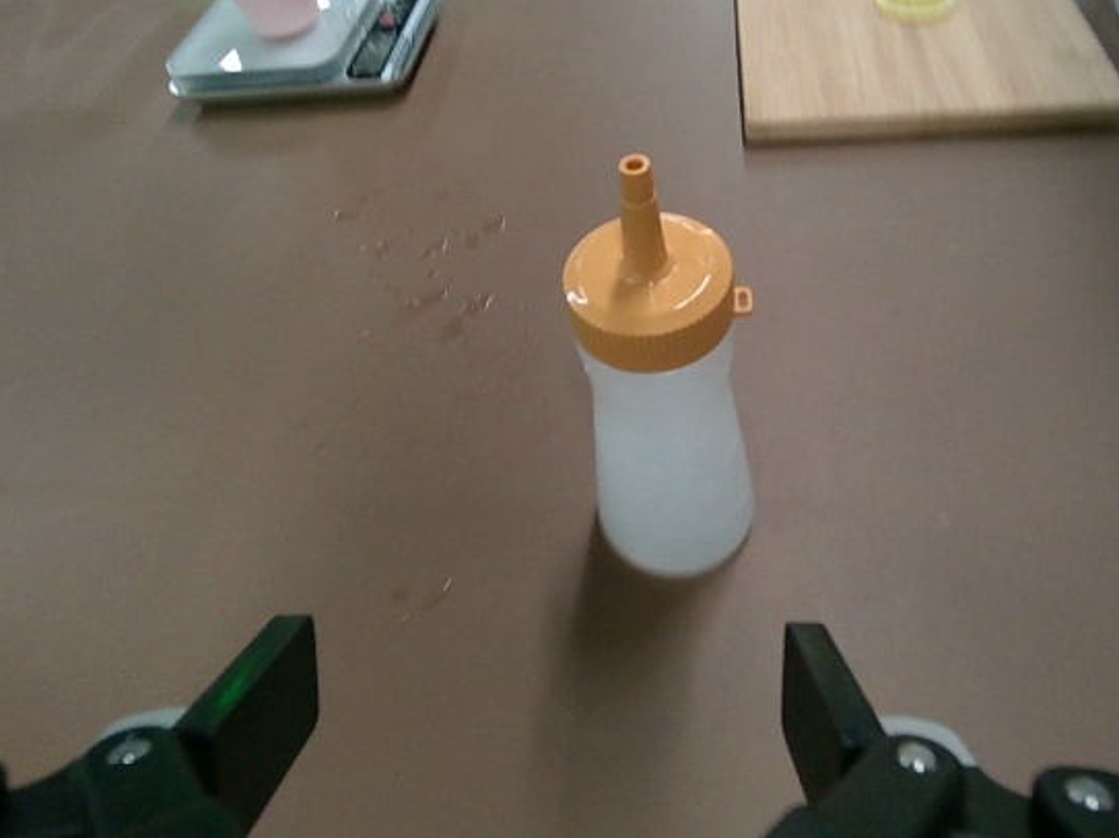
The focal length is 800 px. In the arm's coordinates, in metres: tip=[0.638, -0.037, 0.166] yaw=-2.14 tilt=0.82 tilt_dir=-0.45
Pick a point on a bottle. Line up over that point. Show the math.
Bottle: pixel (652, 293)
Spot straight below the gripper: (639, 803)
Offset right in the picture: about 0.023 m
Offset up in the picture: about 0.106 m
Picture right, in the arm's axes = (cos(yaw), sin(yaw)) = (cos(-2.14), sin(-2.14)) = (-0.539, -0.842)
Picture up, in the arm's axes = (-sin(yaw), cos(yaw)) = (0.842, -0.539)
Move = offset right * picture right + offset up * picture up = 0.023 * (-0.539, -0.842) + 0.106 * (0.842, -0.539) = (0.077, -0.076) m
New position = tip + move = (0.638, -0.037) + (0.077, -0.076) = (0.715, -0.113) m
Distance to move = sqrt(0.077^2 + (-0.076)^2) = 0.108 m
Lined up before moving (within 0.02 m)? 0.108 >= 0.02, so no
